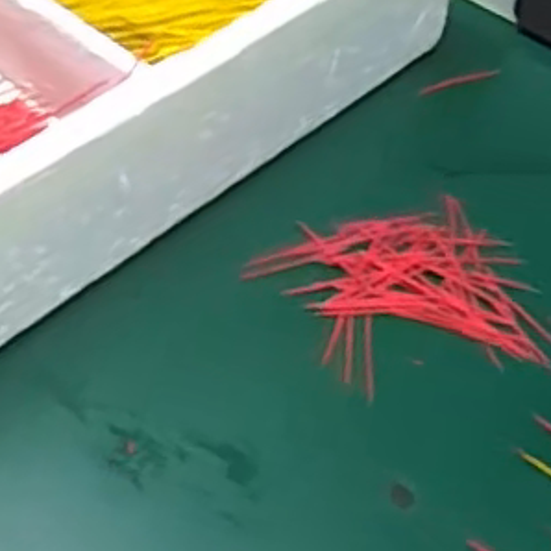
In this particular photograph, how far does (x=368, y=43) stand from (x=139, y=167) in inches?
5.41

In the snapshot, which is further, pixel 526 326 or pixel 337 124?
pixel 337 124

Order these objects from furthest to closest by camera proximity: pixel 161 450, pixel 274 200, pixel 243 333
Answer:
pixel 274 200, pixel 243 333, pixel 161 450

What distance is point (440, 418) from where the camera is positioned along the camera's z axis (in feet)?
1.26

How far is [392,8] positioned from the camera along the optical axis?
18.46 inches

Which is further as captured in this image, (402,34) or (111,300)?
(402,34)

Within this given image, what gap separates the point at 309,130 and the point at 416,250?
83 mm

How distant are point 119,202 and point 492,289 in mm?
153

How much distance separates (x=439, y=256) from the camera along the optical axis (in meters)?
0.43

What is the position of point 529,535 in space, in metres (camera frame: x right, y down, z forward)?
(0.086, 0.088, 0.357)

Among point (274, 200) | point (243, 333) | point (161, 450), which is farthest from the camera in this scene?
point (274, 200)

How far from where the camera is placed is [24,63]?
0.44m

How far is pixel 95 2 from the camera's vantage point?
0.46 m

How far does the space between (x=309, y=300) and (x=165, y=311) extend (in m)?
0.06

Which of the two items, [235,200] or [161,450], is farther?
[235,200]

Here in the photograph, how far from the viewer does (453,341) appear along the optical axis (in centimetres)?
40.9

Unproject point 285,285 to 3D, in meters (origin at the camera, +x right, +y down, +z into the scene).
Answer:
(0.004, 0.004, 0.420)

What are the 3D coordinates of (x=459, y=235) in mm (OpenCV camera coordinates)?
(78, -17, 443)

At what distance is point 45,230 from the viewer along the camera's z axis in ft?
1.23

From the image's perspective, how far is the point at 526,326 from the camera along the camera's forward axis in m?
0.41

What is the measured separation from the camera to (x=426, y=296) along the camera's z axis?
0.42 metres

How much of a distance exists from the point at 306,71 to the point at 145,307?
4.88 inches

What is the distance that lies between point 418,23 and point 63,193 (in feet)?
0.70
